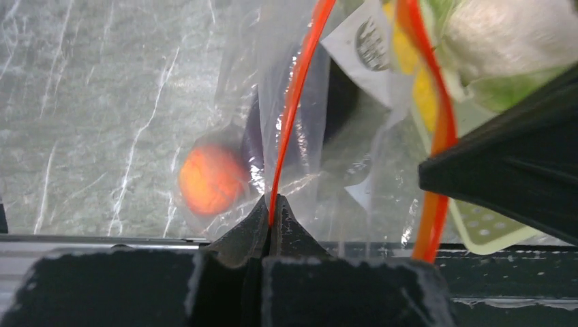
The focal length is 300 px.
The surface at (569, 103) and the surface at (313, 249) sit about 85 mm from each other.
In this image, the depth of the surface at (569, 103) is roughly 84 mm.
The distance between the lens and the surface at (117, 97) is 294 mm.
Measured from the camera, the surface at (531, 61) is 176 mm away.
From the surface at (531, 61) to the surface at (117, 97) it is 340 mm.
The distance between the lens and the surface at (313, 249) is 80 mm.
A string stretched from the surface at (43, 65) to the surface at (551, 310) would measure 622 mm.
